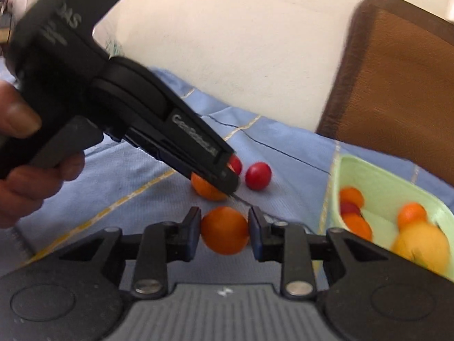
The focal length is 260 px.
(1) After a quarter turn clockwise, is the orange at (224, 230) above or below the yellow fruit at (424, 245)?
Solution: above
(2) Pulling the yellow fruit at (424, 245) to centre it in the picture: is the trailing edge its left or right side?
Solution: right
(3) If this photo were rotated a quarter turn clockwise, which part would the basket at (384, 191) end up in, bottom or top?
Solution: bottom
